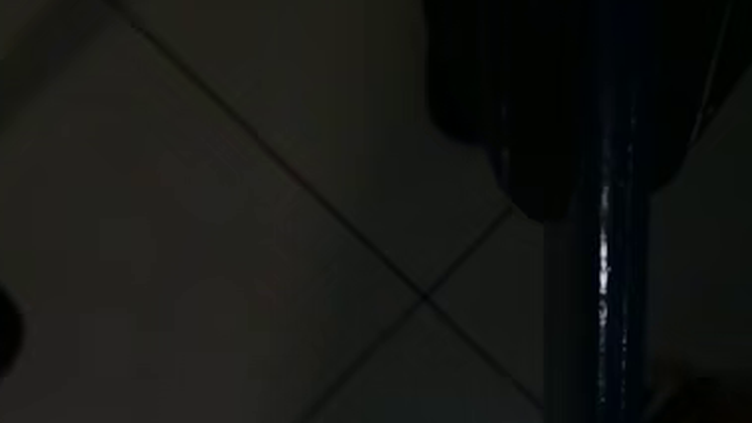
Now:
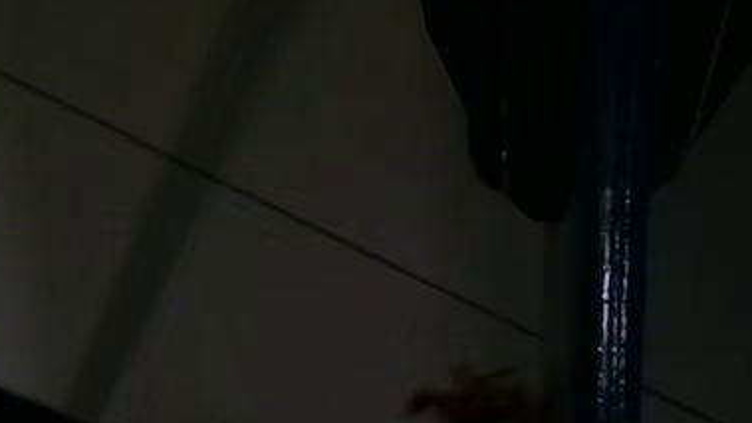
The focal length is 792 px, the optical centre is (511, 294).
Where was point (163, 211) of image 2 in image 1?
[57, 25]
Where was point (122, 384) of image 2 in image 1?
out of view
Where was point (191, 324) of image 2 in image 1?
[51, 149]
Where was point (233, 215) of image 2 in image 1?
[129, 53]
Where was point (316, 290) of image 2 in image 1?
[191, 158]
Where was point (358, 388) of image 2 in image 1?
[203, 268]
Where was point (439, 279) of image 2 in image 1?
[318, 187]
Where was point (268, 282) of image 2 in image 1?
[145, 134]
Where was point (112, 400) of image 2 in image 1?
out of view
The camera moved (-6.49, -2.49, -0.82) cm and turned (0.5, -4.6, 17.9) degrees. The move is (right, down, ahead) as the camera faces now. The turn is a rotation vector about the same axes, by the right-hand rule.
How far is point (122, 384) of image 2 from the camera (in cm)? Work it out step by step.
Same point in image 1: out of view, so can't triangulate
Depth ≈ 67.3 cm
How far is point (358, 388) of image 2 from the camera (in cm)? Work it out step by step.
Same point in image 1: (203, 268)
Lens distortion: small
Without the rotation = (203, 268) rotated by (-0.5, 4.6, -17.9) degrees = (281, 359)
Parallax in x = 281 − 358 = -77 px
Pixels from centre = 281 − 511 = -230 px
Depth = (focal length × move right − pixels from centre × move ahead) ÷ parallax = (792 × (-6.49) − (-230) × (-0.82)) ÷ (-77) = (-5140.08 − 188.6) ÷ (-77) = -5328.68 ÷ (-77) = 69.2 cm
